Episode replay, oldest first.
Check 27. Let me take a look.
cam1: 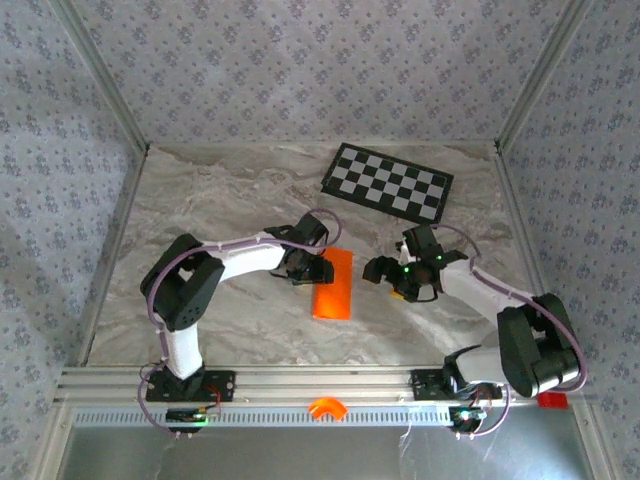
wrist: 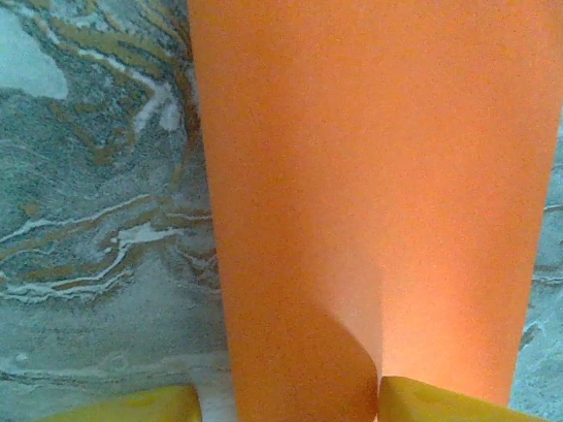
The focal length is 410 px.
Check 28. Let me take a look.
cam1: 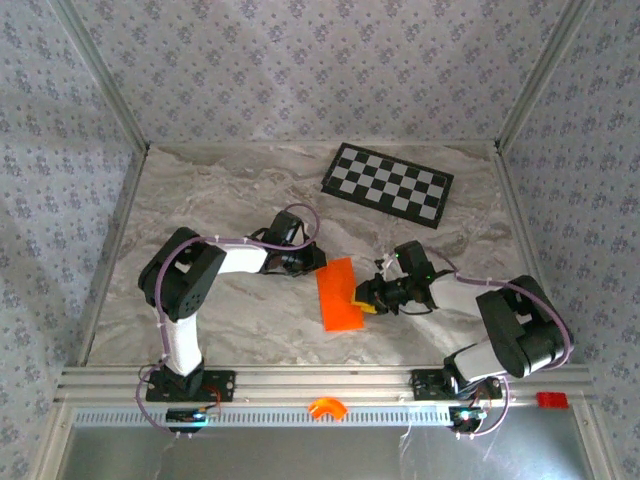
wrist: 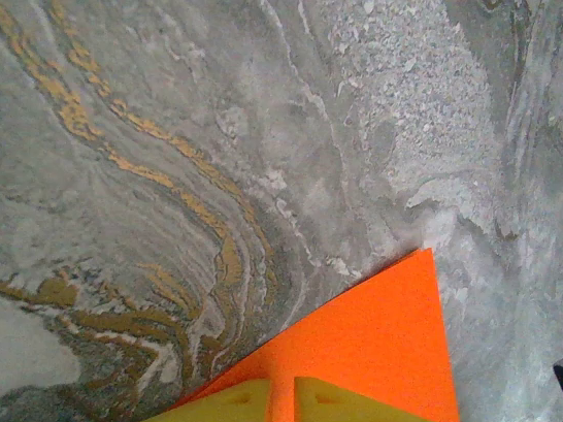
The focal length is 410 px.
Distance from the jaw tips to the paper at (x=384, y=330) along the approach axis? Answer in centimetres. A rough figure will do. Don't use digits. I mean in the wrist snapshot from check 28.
four centimetres

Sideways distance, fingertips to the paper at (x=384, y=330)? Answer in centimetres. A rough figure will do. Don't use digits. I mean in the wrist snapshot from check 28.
right by three centimetres

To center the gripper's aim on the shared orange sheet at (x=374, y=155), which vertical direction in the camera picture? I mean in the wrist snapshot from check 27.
up

